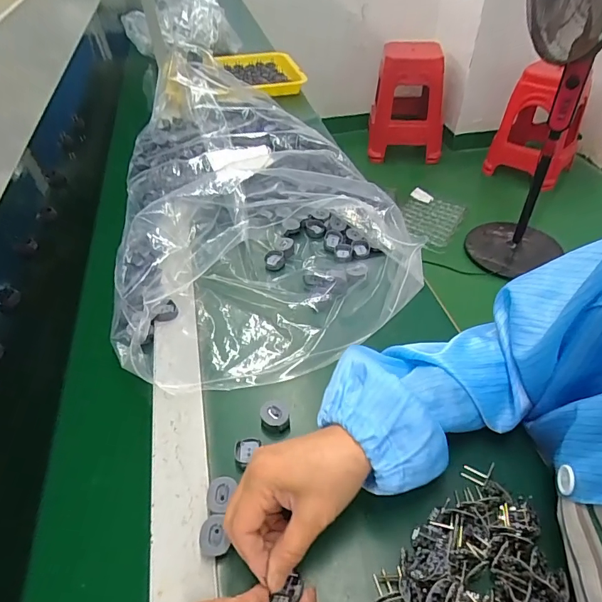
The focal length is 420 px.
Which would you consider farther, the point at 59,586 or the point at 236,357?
the point at 236,357

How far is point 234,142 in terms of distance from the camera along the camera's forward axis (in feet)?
2.334

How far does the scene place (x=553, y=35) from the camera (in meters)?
1.216

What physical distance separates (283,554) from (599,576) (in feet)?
0.663

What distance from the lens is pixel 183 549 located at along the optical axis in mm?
334

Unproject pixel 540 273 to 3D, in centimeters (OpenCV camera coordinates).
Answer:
(20.4, -2.3, 35.2)

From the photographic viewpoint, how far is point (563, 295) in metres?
0.335

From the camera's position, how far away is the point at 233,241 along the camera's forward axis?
577 mm

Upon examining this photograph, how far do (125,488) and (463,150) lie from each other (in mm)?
2505

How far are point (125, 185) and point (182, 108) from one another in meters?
0.355

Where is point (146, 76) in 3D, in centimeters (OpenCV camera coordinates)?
(-46.0, -67.1, 133.3)

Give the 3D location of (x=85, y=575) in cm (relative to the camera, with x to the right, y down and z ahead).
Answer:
(-16.9, 21.6, 33.4)

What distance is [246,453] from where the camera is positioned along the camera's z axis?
1.254 ft

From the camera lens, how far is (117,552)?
1.174ft

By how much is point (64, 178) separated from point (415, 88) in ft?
6.309

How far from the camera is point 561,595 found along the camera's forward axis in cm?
28.2

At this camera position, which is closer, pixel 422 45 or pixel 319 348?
pixel 319 348

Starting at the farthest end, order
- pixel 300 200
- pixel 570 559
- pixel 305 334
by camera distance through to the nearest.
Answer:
pixel 300 200 > pixel 305 334 > pixel 570 559

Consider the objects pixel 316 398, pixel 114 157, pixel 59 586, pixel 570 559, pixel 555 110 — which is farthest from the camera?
pixel 555 110

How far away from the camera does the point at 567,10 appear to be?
1151 mm

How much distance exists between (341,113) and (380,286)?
2163 mm

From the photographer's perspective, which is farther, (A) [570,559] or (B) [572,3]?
(B) [572,3]

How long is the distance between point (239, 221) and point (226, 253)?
0.070 meters
